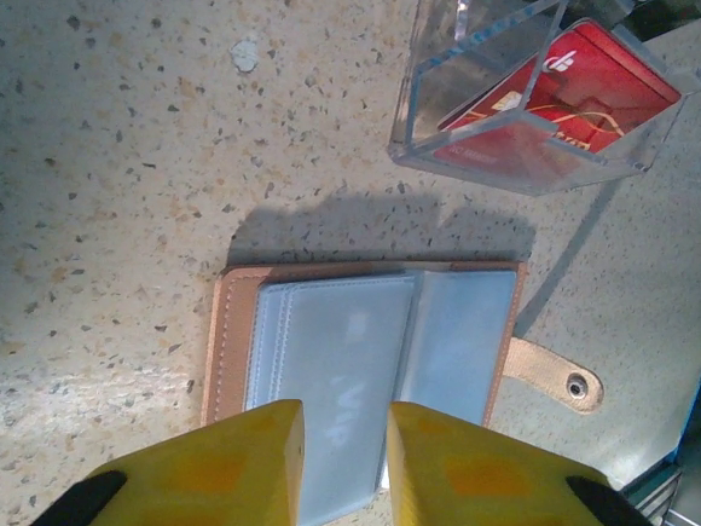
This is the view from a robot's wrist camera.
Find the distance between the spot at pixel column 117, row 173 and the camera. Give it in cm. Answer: About 11.0 centimeters
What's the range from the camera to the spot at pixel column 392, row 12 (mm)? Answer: About 147 millimeters
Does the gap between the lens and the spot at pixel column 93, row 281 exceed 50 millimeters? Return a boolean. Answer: True
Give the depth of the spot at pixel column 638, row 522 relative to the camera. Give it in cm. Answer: About 5.5 centimeters
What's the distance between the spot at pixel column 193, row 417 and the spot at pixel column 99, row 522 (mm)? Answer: About 92 millimeters
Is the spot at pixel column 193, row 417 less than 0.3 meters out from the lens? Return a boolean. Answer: True
